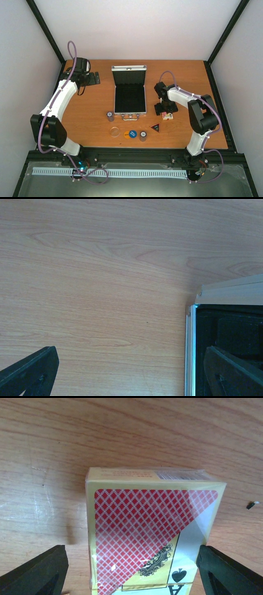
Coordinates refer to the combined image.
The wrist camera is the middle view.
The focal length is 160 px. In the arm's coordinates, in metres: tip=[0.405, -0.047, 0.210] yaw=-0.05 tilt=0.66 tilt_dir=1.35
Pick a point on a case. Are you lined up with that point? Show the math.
Case: pixel (230, 292)
Spot straight below the gripper: (116, 341)
Error right in the picture ~ 0.133 m
Error up in the picture ~ 0.063 m
Picture right, in the arm's axes = (cos(yaw), sin(yaw)) = (cos(-0.05), sin(-0.05)) = (0.999, -0.050)
Picture up, in the arm's axes = (-sin(yaw), cos(yaw)) = (0.050, 0.999)
Move = error right * picture right + error up * picture up = 0.133 * (0.999, -0.050) + 0.063 * (0.050, 0.999) = (0.136, 0.056) m
New position = tip + move = (0.405, -0.047) + (0.136, 0.056) = (0.541, 0.009) m
Length of the move = sqrt(0.136**2 + 0.056**2) = 0.147 m
Lined up (within 0.02 m)? 0.147 >= 0.02, so no
